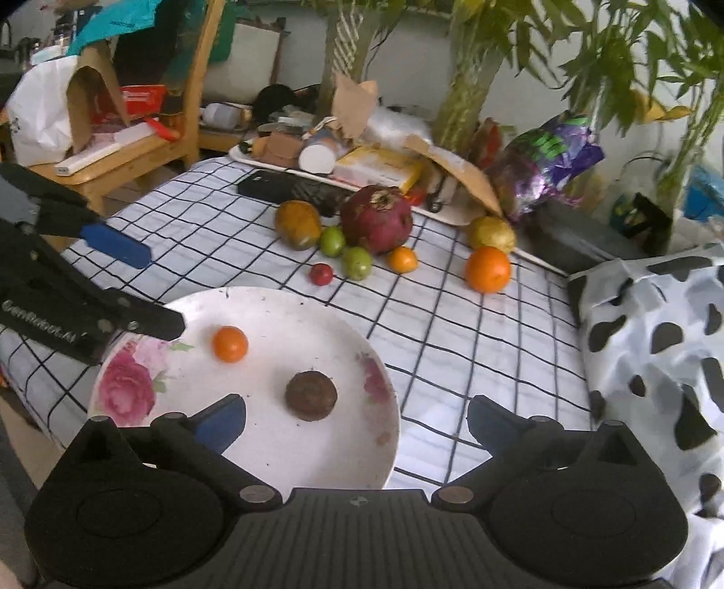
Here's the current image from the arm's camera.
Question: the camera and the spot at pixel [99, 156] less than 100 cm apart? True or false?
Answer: True

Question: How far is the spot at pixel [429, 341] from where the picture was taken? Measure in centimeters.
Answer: 29.6 cm

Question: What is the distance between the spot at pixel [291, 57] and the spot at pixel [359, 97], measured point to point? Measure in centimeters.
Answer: 69.1 cm

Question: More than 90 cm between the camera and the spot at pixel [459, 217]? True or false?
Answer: False

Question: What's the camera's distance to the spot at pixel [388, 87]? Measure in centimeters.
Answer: 92.5 cm

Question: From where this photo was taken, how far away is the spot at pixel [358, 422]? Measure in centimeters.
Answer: 21.7 cm

